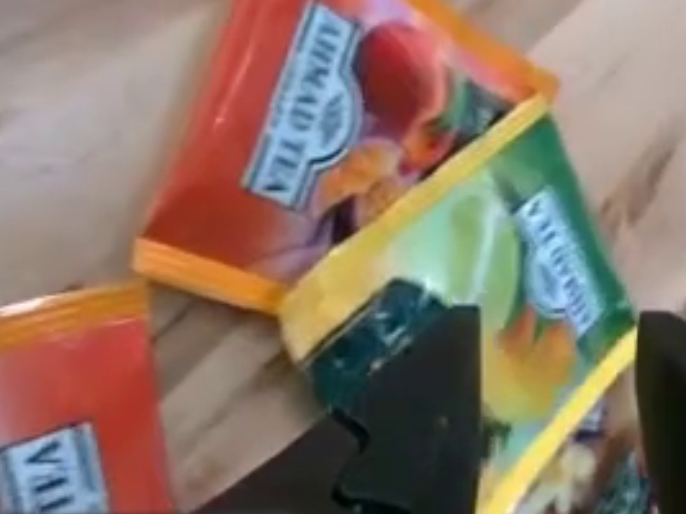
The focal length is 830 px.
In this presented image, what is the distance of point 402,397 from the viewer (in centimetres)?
7.8

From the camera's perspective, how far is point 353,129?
14.3cm

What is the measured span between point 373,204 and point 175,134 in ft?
0.12

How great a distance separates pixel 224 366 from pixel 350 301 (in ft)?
0.08

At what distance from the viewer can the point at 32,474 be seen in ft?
0.39

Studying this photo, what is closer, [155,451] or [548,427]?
[155,451]

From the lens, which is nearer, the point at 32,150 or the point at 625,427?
the point at 32,150

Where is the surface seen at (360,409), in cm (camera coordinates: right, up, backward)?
(0.2, -1.4, -7.6)

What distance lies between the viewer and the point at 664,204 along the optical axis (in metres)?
0.21

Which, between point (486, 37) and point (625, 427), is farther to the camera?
point (625, 427)

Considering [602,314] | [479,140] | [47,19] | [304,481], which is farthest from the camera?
[602,314]

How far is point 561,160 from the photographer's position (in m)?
0.18

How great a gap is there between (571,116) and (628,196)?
0.098ft

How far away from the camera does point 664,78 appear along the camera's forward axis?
20.8 centimetres

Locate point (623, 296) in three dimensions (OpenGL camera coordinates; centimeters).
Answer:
(6.7, -1.0, -19.1)

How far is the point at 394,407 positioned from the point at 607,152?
139mm

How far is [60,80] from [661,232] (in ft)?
0.51

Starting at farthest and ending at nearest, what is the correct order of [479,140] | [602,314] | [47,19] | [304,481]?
[602,314] → [479,140] → [47,19] → [304,481]

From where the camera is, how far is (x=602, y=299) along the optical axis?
18.6cm

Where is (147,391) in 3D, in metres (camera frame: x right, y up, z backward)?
(-0.027, -0.019, -0.126)

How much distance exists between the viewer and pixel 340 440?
0.230 feet

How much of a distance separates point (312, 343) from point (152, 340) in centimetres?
2.6

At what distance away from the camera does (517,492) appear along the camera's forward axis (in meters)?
0.17
